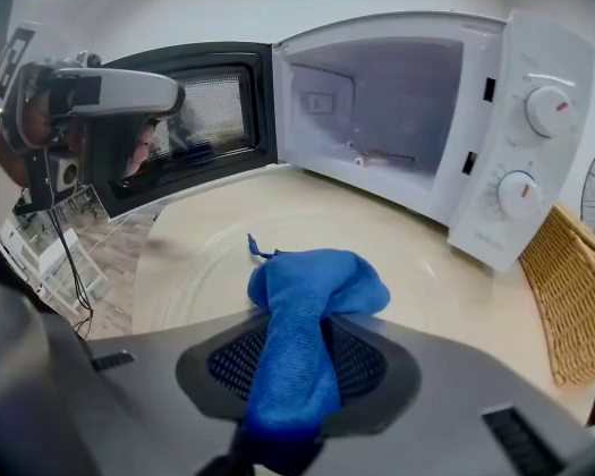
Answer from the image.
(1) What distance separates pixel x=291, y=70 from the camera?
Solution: Around 24 centimetres.
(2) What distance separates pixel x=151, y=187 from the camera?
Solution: Around 23 centimetres.
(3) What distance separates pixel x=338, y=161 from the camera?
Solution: Around 26 centimetres.
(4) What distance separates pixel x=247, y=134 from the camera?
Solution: Around 29 centimetres.
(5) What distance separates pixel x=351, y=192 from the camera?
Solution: Around 28 centimetres.
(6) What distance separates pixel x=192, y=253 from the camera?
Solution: Around 18 centimetres.
